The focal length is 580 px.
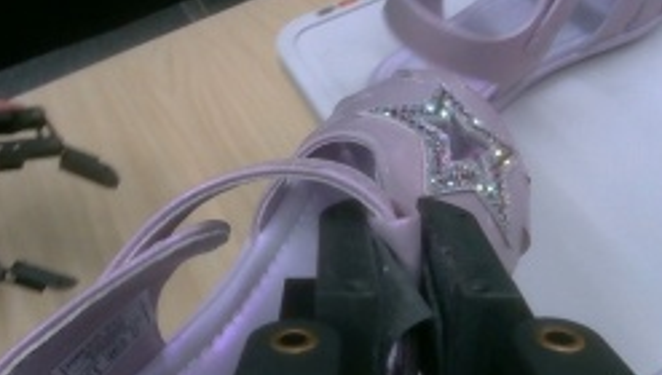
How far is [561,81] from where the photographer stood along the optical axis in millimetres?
282

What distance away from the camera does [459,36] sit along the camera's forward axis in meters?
0.232

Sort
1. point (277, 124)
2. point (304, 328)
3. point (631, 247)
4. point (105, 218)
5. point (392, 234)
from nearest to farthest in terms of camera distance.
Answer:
point (304, 328), point (392, 234), point (631, 247), point (105, 218), point (277, 124)

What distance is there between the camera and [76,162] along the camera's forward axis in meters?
0.390

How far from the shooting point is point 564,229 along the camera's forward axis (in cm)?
23.8

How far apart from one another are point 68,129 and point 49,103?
4.2 centimetres

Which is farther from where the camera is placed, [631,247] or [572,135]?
[572,135]

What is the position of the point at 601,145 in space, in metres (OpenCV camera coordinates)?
(0.121, -0.019, 0.260)

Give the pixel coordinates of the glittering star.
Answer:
(448, 154)

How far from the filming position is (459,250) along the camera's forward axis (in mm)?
90

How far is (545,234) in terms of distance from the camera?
0.779 feet

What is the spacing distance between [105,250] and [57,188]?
8.0 centimetres

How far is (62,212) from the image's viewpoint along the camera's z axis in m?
0.460

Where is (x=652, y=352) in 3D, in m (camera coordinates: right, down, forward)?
(0.117, 0.060, 0.208)

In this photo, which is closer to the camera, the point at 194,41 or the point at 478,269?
the point at 478,269

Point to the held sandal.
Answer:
(172, 338)

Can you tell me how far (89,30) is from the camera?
0.658 meters

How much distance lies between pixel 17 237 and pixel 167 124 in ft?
0.484

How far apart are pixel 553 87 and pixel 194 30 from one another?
1.266 ft
